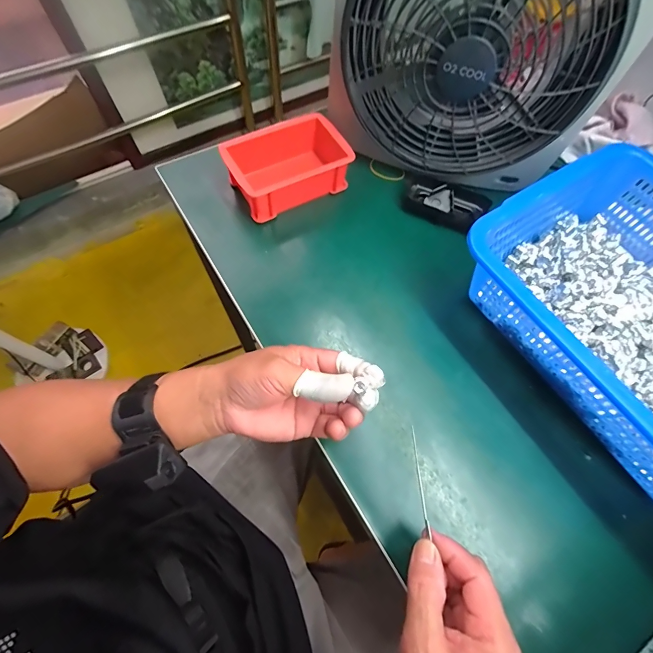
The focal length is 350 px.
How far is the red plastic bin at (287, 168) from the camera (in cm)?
45.7
